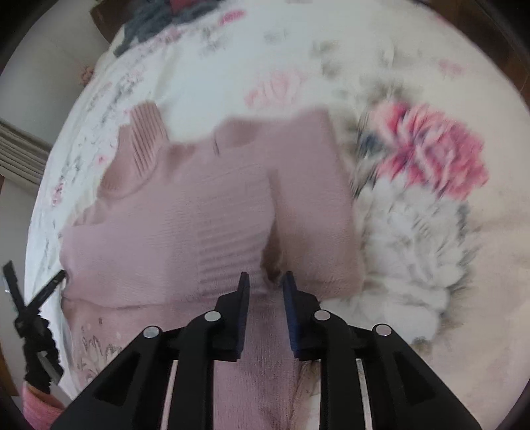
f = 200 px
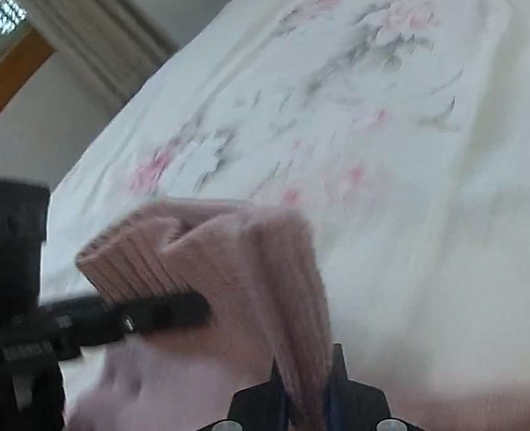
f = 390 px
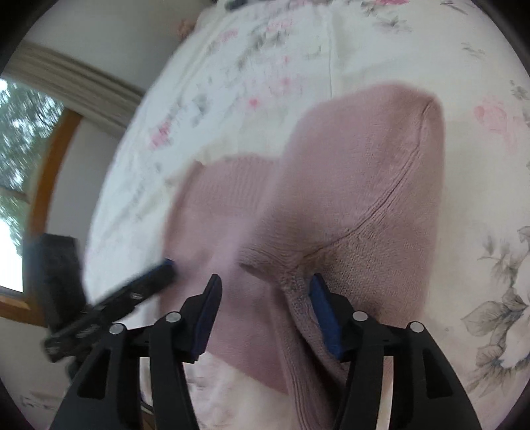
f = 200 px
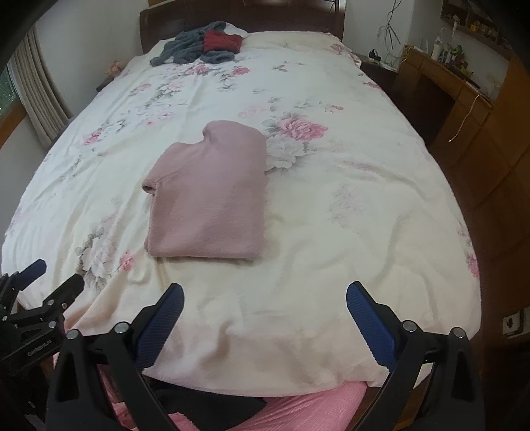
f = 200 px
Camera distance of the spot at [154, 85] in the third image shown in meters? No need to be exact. 0.67 m.
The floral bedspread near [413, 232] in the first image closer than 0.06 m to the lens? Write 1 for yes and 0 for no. 0
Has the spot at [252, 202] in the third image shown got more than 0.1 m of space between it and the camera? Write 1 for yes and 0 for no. 1
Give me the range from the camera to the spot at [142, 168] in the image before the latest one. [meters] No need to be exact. 0.44 m.
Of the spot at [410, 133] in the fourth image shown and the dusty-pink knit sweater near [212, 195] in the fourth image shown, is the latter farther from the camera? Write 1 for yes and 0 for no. 0
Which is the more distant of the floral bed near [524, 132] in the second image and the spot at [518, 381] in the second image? The floral bed near [524, 132] in the second image.
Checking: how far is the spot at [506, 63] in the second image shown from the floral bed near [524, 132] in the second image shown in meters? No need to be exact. 0.10 m.
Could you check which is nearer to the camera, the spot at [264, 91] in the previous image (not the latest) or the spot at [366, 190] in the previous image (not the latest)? The spot at [366, 190] in the previous image (not the latest).
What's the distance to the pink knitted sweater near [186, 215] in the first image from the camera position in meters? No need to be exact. 0.17 m.
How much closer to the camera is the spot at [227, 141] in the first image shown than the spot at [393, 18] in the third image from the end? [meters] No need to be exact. 0.27 m.
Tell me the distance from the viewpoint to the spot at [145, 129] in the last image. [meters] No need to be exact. 0.54 m.
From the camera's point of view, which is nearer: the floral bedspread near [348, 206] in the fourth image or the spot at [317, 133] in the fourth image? The floral bedspread near [348, 206] in the fourth image.
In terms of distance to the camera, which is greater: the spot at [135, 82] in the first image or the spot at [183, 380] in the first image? The spot at [135, 82] in the first image.
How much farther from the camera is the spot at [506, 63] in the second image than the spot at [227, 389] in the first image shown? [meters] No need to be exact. 0.17 m.
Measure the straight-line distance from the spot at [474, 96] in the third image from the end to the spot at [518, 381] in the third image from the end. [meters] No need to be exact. 0.25 m.
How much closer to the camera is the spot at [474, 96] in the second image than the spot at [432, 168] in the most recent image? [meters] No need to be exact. 0.12 m.
